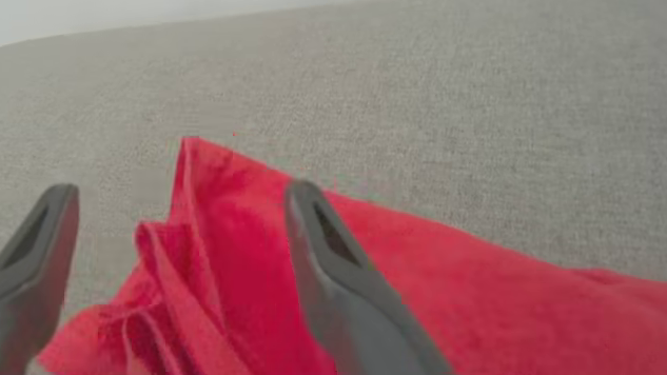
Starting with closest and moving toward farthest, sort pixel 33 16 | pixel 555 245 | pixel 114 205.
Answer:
pixel 555 245, pixel 114 205, pixel 33 16

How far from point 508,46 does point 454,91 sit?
4.7 cm

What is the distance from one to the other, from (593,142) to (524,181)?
34mm

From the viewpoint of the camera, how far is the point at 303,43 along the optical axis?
14.11 inches

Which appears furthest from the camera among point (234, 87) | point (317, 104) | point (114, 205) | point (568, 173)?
point (234, 87)

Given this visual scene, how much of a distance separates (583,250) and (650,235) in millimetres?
21

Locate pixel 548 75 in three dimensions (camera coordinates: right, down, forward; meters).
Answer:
(0.099, -0.054, 0.276)

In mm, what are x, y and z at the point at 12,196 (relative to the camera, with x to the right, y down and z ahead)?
(-205, 6, 296)

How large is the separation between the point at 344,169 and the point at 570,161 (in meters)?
0.089

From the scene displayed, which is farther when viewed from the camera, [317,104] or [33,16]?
[33,16]

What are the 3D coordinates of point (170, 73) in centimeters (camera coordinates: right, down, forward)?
(-12.0, -8.6, 36.9)

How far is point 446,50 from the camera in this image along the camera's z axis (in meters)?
0.312

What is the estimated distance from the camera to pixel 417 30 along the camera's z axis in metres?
0.339

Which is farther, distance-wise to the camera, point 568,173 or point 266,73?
point 266,73

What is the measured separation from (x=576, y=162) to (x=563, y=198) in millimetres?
20

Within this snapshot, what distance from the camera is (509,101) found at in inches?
10.47

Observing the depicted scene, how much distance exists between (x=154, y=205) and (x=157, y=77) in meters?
0.149

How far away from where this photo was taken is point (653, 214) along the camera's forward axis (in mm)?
208

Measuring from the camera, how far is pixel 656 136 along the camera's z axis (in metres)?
0.234

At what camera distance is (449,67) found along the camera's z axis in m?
0.298

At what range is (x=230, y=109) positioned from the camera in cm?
31.0

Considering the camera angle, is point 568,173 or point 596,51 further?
point 596,51

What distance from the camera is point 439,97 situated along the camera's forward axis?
0.279 metres
